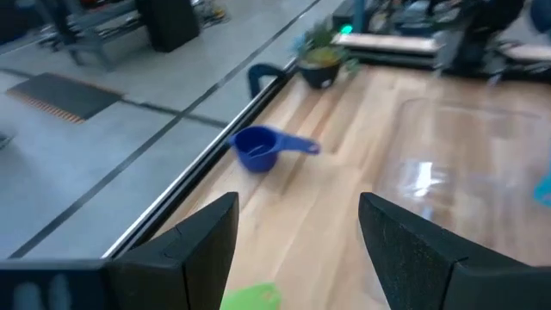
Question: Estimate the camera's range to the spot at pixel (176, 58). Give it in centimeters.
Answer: Approximately 321.7 cm.

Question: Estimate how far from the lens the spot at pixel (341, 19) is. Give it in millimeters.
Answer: Approximately 1902 mm.

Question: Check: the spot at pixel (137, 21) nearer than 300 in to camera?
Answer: Yes.

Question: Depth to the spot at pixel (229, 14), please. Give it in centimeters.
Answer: Approximately 421.7 cm.

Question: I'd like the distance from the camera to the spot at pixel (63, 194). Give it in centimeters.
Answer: Approximately 175.4 cm.

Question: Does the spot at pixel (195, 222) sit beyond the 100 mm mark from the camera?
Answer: No.

